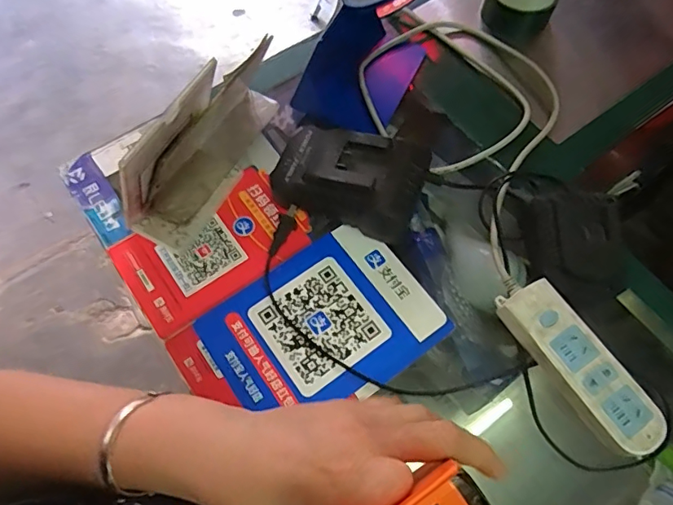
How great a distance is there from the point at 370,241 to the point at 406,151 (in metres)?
0.099

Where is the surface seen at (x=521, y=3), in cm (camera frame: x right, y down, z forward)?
(23.0, -31.0, 62.1)

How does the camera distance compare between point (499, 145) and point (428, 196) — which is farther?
point (428, 196)

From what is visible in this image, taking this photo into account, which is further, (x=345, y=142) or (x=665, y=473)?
(x=665, y=473)

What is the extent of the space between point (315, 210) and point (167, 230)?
153mm

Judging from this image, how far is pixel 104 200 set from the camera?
1.762 ft

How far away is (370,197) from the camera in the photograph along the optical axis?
0.488 m

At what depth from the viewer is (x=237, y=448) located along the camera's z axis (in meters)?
0.243

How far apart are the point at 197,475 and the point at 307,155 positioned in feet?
1.151

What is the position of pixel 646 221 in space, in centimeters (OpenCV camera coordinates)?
(89.0, -9.0, 143.1)

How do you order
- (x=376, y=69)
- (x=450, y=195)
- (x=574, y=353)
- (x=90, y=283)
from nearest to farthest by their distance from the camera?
(x=574, y=353)
(x=376, y=69)
(x=450, y=195)
(x=90, y=283)

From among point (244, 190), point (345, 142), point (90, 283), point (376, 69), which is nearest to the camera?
point (345, 142)

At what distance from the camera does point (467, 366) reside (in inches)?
23.16

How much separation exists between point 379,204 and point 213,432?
0.293 meters

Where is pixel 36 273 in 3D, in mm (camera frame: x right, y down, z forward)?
(-880, 61, 1462)

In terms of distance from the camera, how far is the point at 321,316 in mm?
490

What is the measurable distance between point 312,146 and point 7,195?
1.529 m

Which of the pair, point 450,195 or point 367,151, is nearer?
point 367,151

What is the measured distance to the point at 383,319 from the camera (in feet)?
1.603

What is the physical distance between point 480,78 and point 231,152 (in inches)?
14.24

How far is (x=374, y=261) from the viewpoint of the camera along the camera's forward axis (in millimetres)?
516

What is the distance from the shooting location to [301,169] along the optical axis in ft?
1.664

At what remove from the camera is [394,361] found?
47.5 centimetres
